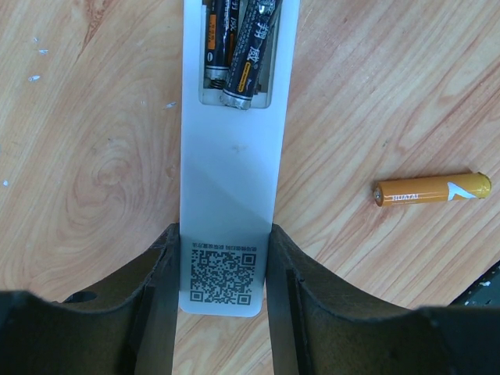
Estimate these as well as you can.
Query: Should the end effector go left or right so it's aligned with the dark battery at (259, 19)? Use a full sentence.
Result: Aligning the TCP with the dark battery at (259, 19) requires a shift to the right.
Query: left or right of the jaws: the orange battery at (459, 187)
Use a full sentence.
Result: From the hand's current position, the orange battery at (459, 187) is to the right.
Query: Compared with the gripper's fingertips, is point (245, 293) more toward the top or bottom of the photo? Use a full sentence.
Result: Point (245, 293) is closer to the bottom edge than the gripper's fingertips.
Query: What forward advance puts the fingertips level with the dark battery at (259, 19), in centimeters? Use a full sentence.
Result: Projected onto the approach axis, the distance from the fingertips to the dark battery at (259, 19) comes to 2.3 cm.
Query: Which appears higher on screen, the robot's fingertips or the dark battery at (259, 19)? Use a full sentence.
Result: In the image, the dark battery at (259, 19) appears higher than the robot's fingertips.
